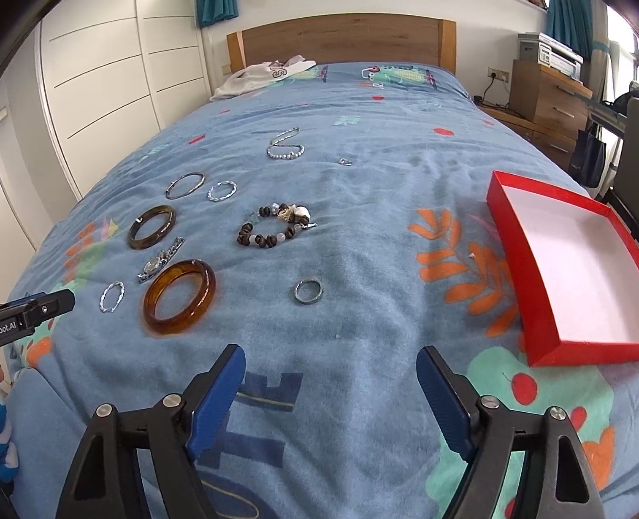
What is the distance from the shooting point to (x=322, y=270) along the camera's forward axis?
196 millimetres

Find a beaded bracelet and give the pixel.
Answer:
(274, 227)

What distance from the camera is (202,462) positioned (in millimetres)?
112

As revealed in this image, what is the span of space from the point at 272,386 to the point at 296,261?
0.322 feet

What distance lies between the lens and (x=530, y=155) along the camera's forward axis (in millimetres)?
364

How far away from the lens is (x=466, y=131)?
0.456 meters

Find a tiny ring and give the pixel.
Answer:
[345,160]

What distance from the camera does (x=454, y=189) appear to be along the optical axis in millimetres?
262

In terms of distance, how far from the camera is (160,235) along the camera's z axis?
0.892 ft

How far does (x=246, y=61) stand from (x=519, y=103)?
192.7 centimetres

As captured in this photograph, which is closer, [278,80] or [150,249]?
[150,249]

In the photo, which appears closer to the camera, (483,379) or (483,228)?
(483,379)

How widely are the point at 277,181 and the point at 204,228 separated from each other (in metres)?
0.103

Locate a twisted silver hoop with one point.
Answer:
(112, 295)

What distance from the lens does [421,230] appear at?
8.50 inches

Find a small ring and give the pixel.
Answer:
(308, 291)

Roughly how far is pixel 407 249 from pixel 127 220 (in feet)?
1.261

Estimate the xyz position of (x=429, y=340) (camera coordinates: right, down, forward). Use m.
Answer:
(0.070, 0.051, 0.150)

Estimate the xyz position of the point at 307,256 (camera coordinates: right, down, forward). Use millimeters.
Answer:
(-10, -3, 208)

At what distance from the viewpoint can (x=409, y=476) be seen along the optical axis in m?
0.095

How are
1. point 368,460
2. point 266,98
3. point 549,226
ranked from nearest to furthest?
point 368,460 < point 549,226 < point 266,98

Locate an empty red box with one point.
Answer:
[578,265]

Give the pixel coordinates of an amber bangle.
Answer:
(180, 302)
